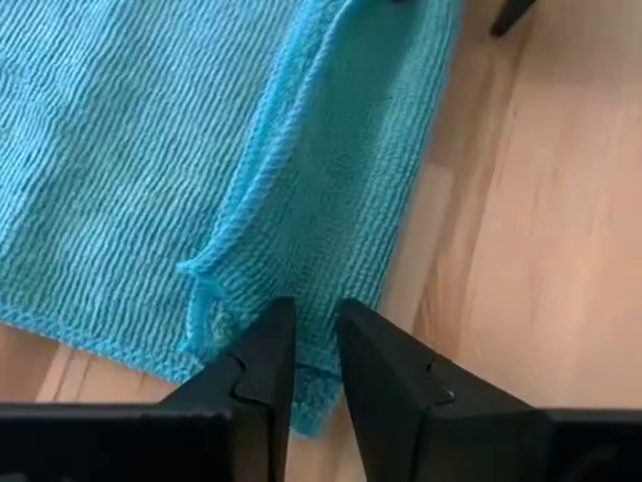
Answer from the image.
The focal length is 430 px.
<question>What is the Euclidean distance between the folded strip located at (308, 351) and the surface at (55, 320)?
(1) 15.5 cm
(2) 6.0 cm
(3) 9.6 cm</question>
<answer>2</answer>
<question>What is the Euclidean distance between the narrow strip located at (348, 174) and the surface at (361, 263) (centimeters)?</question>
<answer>2.3 cm</answer>
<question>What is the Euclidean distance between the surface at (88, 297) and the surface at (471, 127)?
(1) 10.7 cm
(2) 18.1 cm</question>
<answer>1</answer>
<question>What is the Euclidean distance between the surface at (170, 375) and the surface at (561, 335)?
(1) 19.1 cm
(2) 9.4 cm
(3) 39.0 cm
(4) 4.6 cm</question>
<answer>2</answer>
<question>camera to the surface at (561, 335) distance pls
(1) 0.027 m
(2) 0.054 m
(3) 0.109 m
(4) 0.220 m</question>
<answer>3</answer>
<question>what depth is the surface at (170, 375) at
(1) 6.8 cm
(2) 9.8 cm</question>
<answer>2</answer>
